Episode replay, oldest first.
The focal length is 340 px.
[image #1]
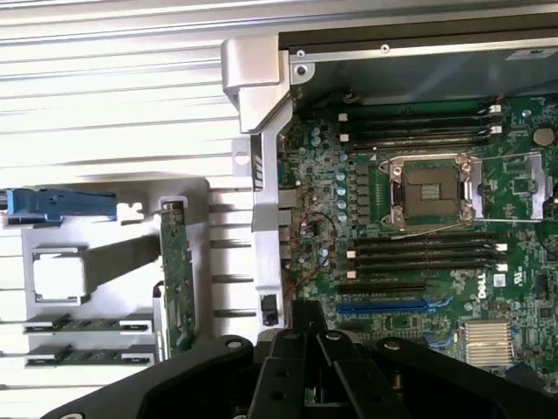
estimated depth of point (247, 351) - 4.0 inches
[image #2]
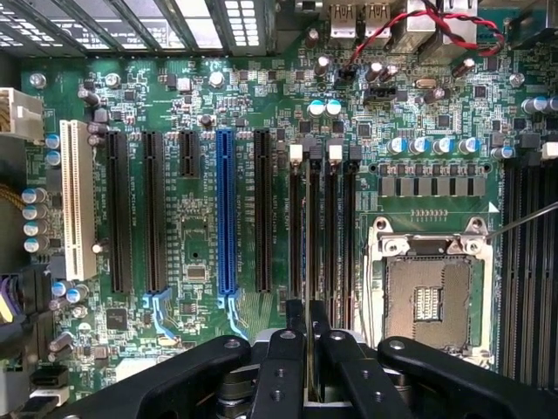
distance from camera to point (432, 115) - 7.7 inches
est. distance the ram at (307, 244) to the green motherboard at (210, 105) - 3.8 inches
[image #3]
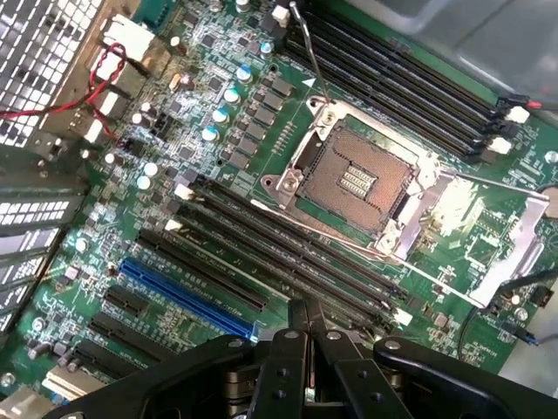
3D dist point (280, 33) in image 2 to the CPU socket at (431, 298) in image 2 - 6.9 inches
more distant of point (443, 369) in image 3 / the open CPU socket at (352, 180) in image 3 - The open CPU socket at (352, 180) in image 3
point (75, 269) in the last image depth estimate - 8.5 inches
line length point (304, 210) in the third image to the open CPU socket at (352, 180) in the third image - 1.4 inches
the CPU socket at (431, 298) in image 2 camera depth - 7.9 inches
